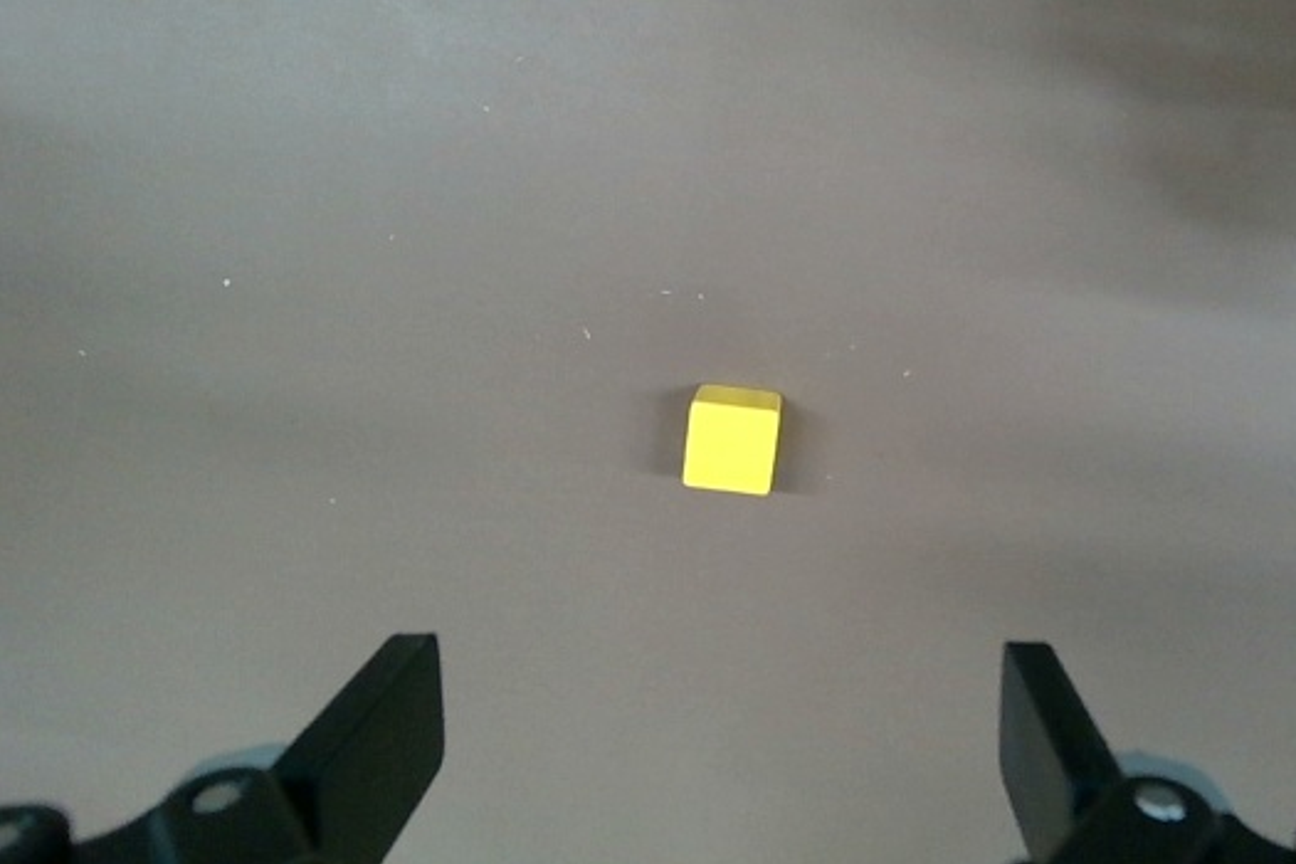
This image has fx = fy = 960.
1. Please work out how wide the block is. Answer in m. Reply in plain English.
0.050 meters or so.
